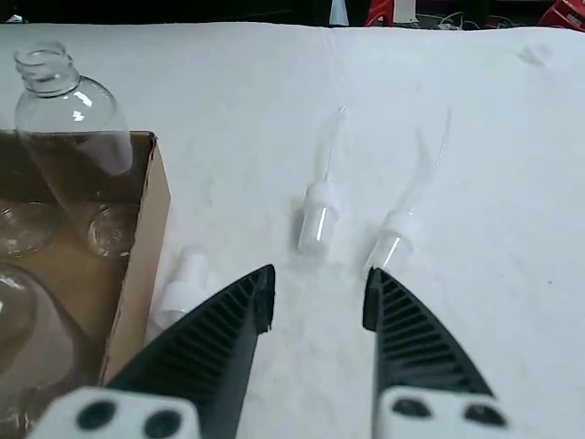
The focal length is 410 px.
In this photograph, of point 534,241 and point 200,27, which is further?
point 200,27

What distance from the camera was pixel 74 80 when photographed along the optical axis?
0.164 metres

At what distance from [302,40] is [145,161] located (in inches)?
9.41

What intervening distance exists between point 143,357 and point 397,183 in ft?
0.731

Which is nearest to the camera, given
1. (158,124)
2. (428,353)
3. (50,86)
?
(428,353)

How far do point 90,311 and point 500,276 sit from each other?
0.735 feet

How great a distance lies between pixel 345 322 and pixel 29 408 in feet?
0.486

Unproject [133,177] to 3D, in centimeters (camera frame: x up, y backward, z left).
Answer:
(1.9, -21.4, 7.9)

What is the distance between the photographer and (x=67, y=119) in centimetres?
16.7

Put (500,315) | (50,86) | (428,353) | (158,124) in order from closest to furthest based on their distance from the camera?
(428,353), (50,86), (500,315), (158,124)

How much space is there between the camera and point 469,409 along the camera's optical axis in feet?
0.246

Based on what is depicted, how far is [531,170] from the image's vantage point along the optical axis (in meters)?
0.290

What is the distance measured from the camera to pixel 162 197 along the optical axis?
23.6 centimetres

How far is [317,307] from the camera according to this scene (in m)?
0.222

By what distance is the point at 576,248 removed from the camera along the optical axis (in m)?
0.249

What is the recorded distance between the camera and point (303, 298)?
0.225m

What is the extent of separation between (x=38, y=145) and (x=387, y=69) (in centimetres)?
28.8

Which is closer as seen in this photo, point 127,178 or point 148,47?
point 127,178

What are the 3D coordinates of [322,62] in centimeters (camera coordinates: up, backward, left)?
(13.5, -37.1, -3.1)

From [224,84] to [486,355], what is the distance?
0.275m

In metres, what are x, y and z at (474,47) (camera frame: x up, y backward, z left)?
(0.157, -0.392, -0.176)

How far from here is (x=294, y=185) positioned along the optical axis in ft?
0.910

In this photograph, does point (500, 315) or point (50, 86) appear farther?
point (500, 315)
